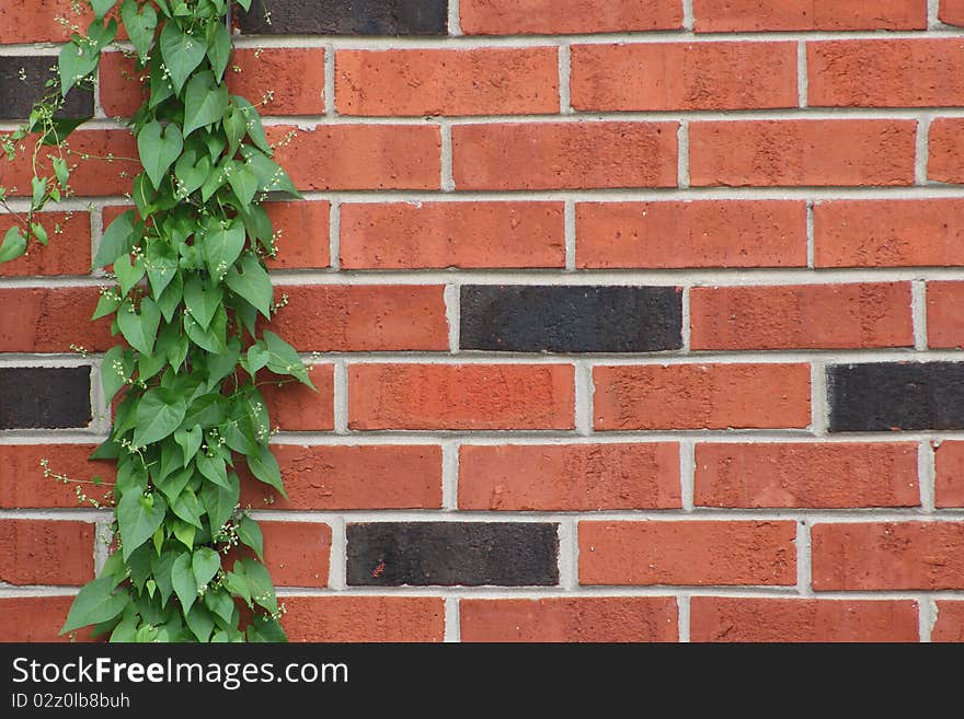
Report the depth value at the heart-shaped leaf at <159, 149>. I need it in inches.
45.2 inches
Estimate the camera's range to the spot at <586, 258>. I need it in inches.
46.4 inches
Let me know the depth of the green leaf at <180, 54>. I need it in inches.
44.8 inches
